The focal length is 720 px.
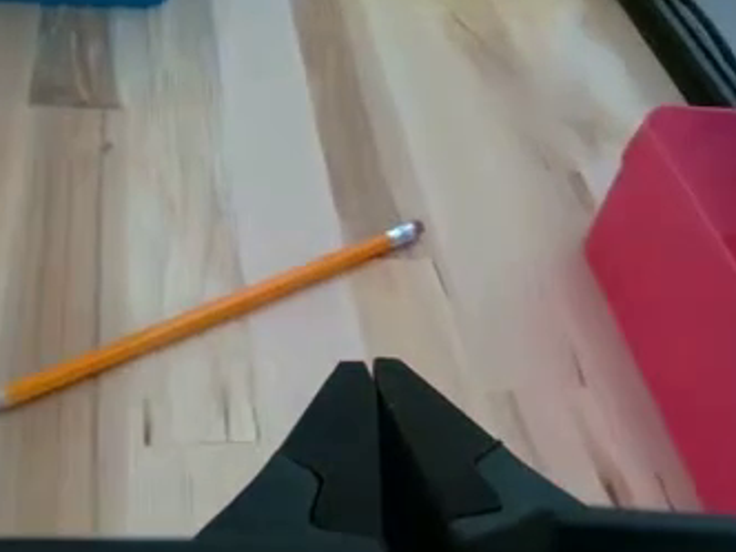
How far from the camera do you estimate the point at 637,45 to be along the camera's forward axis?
47.1 centimetres

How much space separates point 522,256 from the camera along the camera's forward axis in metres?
0.329

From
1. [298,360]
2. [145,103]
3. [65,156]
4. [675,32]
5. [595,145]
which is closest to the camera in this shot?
[298,360]

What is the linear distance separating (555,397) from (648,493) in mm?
45

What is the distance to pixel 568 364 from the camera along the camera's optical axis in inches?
11.74

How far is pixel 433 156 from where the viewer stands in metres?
0.355

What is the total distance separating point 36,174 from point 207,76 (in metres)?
0.103

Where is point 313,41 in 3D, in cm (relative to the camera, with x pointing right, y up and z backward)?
(-3.0, 12.7, -38.8)

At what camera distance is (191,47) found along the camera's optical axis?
35.7 centimetres

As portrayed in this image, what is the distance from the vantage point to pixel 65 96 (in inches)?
12.33

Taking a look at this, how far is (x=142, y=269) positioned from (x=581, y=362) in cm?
17.8

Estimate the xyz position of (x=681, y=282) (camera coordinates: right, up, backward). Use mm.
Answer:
(113, -2, -276)

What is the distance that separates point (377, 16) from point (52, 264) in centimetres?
24.7

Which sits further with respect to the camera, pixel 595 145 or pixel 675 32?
pixel 675 32

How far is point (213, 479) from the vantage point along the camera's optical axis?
229mm

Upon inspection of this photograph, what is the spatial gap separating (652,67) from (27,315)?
1.275ft

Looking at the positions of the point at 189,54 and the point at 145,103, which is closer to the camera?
the point at 145,103

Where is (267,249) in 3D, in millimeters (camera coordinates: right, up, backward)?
(-42, 11, -292)

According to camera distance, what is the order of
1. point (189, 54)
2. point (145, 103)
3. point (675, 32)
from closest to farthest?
point (145, 103)
point (189, 54)
point (675, 32)

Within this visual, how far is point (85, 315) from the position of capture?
0.822 feet

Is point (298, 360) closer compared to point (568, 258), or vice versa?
point (298, 360)

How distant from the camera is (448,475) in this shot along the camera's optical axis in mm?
71

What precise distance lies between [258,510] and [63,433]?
0.187 metres
